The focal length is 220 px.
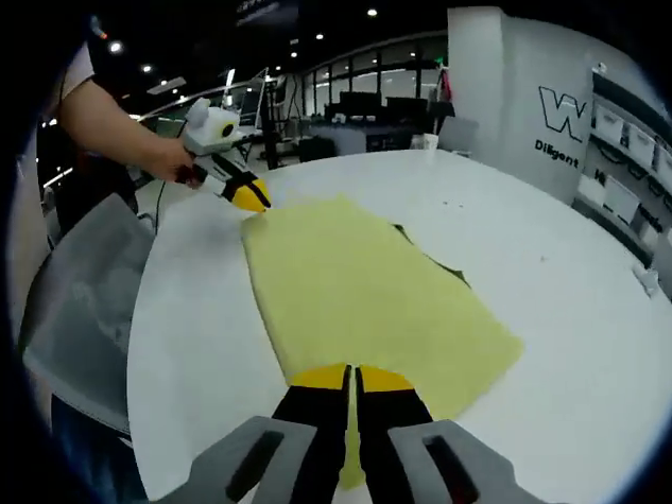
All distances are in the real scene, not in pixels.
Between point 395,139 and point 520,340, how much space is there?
8.004 feet

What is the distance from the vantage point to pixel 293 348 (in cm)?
18.7

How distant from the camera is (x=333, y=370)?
0.097 m

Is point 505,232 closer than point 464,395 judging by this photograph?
No

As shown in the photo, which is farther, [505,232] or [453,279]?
[505,232]

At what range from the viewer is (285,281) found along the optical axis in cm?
25.9

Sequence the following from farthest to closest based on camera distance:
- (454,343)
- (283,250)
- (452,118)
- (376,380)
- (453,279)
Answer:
(452,118)
(283,250)
(453,279)
(454,343)
(376,380)

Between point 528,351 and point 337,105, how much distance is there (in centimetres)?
301.3

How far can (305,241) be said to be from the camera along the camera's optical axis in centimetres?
32.3

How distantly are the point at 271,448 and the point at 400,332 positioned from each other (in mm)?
166

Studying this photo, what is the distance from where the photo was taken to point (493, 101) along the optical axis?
148.4 centimetres

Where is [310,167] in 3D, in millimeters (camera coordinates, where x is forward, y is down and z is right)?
(669, -267, -82)

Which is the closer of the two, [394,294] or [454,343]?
[454,343]

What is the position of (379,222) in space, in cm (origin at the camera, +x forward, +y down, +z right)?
(35.3, -4.8, 6.9)

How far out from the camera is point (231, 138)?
286mm

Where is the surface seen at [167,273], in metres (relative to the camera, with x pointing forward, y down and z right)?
(0.287, 0.030, -0.274)

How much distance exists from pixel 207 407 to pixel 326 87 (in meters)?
6.785

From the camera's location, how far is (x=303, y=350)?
0.185 m

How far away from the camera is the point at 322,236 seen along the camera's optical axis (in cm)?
33.0

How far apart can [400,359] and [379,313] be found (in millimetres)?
54

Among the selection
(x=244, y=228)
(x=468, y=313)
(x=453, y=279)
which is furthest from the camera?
(x=244, y=228)

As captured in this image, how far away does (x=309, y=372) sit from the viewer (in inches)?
3.73

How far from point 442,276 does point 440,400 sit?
0.487ft
